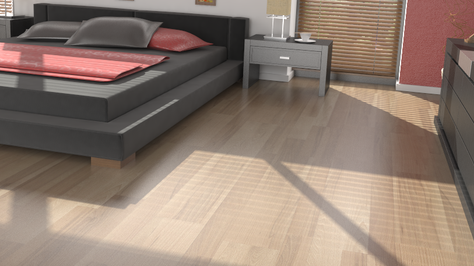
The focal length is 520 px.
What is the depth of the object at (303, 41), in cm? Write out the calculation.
Edge pixels: (294, 40), (315, 41)
Physical size ≈ 17.7 cm
Apparent size = √((315 - 294)² + (41 - 40)²) = 21 px
Distance from the camera = focal length · physical size / apparent size = 520 · 17.7 / 21 = 438.3 cm
